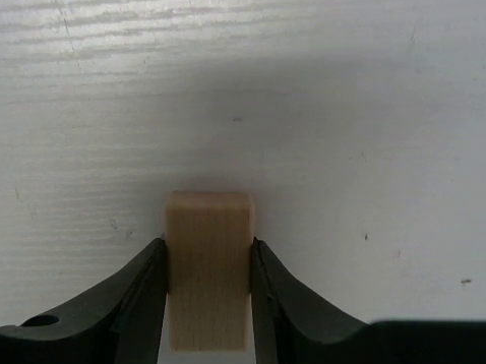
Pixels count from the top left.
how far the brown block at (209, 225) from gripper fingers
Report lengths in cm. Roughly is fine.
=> 2 centimetres.
